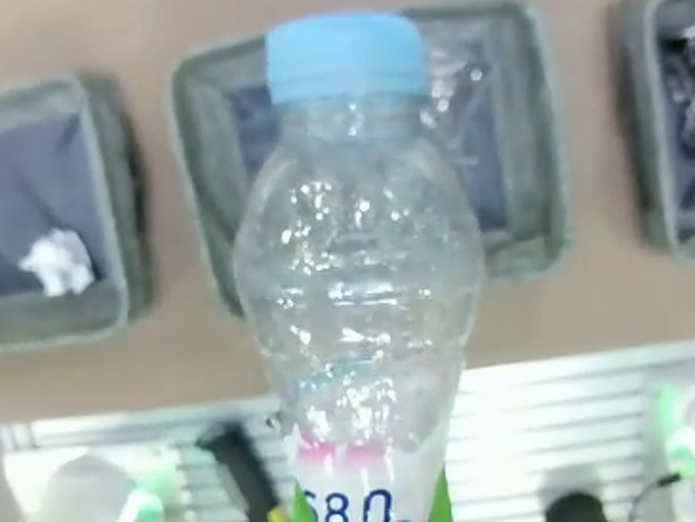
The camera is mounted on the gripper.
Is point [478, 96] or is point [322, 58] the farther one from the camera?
Point [478, 96].
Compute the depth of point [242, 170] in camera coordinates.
Around 23.1 inches.
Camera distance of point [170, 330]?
Point [170, 330] sits about 25.0 inches away.
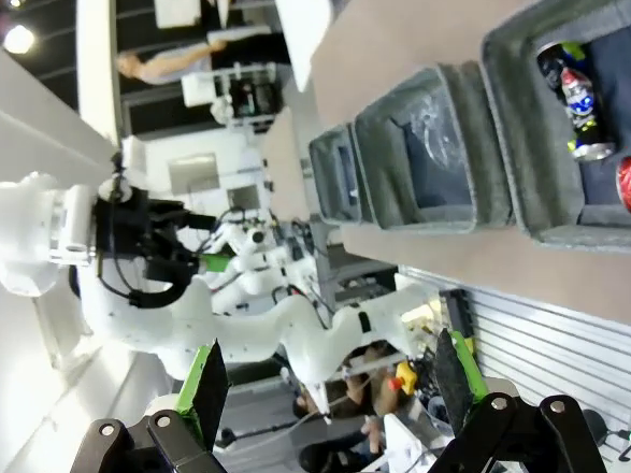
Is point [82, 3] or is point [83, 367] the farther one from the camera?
Point [82, 3].
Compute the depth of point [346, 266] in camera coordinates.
Around 83.1 inches.
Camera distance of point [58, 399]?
Point [58, 399] sits about 81.3 inches away.
